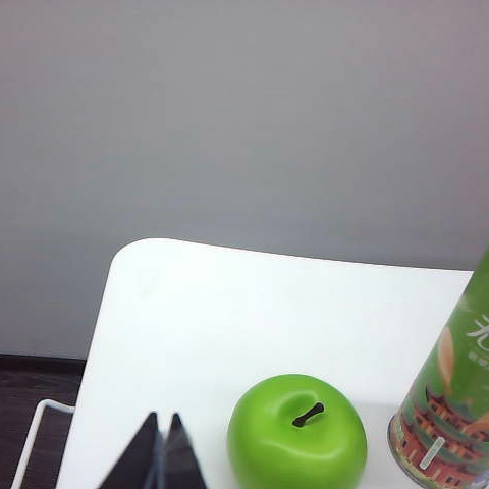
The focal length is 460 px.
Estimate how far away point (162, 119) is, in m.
0.739
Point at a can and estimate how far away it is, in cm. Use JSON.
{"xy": [457, 425], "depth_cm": 26.2}
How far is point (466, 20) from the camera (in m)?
0.648
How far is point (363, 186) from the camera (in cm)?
81.2
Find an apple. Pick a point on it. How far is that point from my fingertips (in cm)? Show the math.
Where the fingertips would meet: at (162, 431), depth ≈ 9.5 cm
Apple: at (296, 437), depth ≈ 25.1 cm
Ahead = object depth - fingertip depth = 25.1 - 9.5 = 15.6 cm
Right of the fingertips ≈ 5.8 cm
Down from the fingertips ≈ 6.6 cm
Total distance = √(ahead² + right² + down²) = √(15.6² + 5.8² + 6.6²) = 17.9 cm
